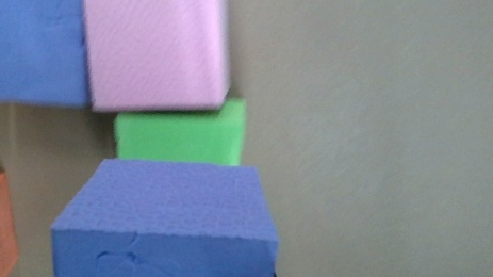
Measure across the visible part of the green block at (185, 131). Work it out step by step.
Real size: about 6.0 cm
Edge pixels: (114, 131), (244, 131)
Size in pixels = 244 - 114 = 130 px
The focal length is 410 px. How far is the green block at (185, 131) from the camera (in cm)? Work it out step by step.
Depth = focal length * real size / size in pixels = 410 * 6.0 / 130 = 18.9 cm
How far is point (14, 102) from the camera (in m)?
0.26
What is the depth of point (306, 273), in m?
0.27
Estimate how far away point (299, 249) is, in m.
0.26
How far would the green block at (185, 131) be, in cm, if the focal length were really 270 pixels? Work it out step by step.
Depth = focal length * real size / size in pixels = 270 * 6.0 / 130 = 12.5 cm
